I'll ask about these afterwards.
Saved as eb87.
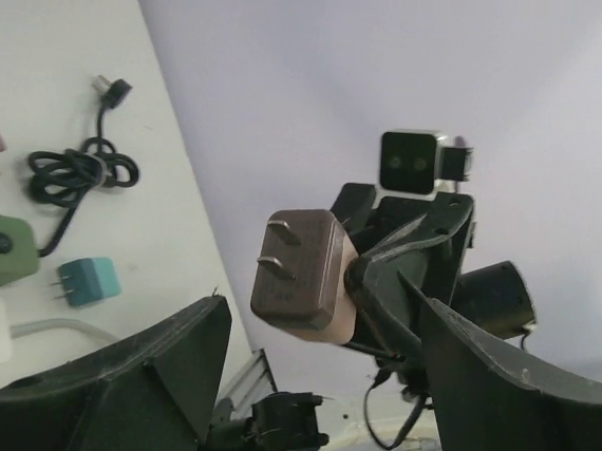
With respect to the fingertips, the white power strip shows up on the left side of the frame.
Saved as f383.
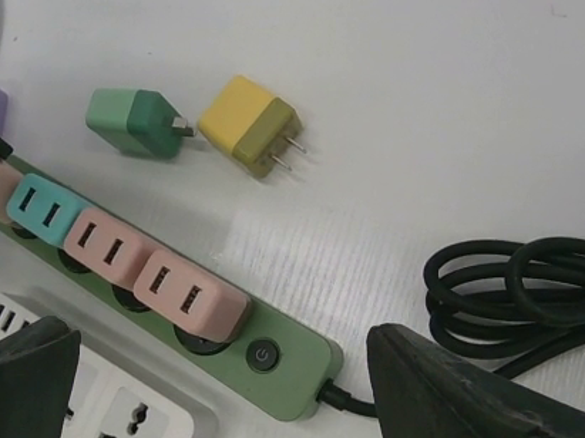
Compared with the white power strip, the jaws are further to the right in the image.
